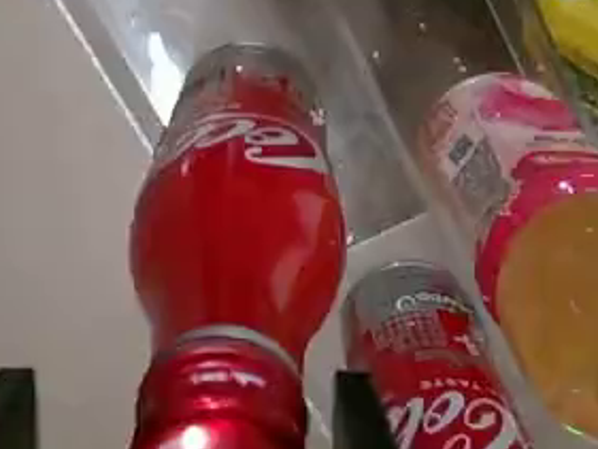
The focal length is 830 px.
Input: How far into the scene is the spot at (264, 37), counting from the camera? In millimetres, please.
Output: 288 mm.
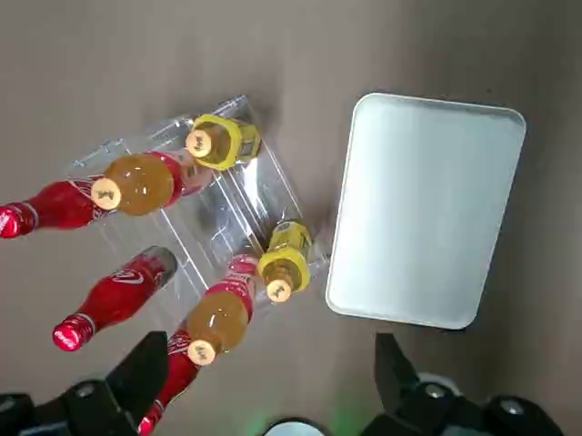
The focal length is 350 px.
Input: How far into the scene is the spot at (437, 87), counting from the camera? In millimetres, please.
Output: 541 mm.
